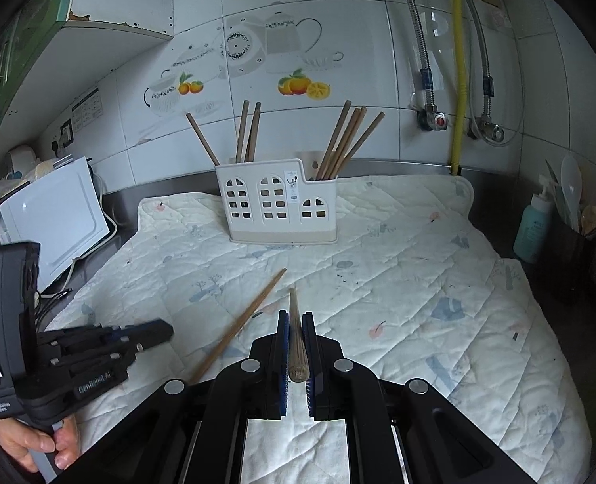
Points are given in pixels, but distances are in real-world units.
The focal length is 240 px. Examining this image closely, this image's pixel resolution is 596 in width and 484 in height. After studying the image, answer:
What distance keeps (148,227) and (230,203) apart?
299mm

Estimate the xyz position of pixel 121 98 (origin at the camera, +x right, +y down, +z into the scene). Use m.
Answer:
(-0.459, -0.392, 0.431)

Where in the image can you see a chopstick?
(297, 336)

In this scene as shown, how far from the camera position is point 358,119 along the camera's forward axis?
264 mm

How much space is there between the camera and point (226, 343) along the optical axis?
0.23m

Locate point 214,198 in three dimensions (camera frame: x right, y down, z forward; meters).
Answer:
(-0.176, -0.094, 0.493)

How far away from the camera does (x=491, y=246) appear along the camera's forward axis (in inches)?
13.50

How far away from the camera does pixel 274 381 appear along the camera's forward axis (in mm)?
70

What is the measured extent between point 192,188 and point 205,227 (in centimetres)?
10.3

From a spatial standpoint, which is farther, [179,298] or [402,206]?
[402,206]

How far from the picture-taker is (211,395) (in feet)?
0.19

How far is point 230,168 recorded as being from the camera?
0.36 metres

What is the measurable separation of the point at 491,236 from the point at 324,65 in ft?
1.55

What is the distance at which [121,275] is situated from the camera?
36.5cm

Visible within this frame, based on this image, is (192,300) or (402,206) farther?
(402,206)

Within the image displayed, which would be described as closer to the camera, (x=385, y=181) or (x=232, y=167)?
(x=232, y=167)

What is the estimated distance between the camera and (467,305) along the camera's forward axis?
0.24m

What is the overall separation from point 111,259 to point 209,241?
246 mm

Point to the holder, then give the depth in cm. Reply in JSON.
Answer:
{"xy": [279, 202], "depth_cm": 37.7}
